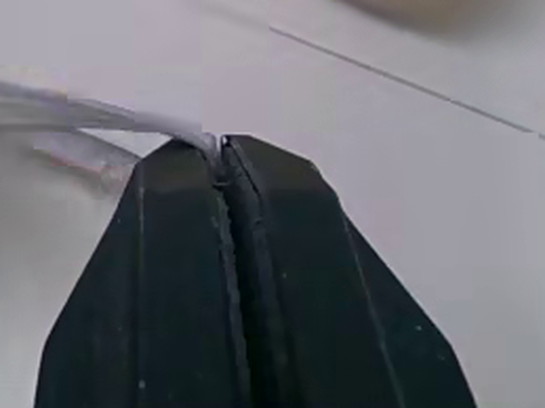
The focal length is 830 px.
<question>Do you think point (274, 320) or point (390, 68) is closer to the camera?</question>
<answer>Point (274, 320) is nearer.</answer>
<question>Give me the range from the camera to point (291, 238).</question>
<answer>It's about 0.073 m away.</answer>
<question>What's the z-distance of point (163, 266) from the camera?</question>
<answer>0.069 m or so.</answer>
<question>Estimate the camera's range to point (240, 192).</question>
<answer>Roughly 0.080 m.</answer>
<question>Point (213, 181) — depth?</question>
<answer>About 0.084 m.</answer>
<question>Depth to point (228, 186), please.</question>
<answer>Roughly 0.084 m.</answer>
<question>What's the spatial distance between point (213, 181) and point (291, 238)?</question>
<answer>roughly 0.014 m</answer>
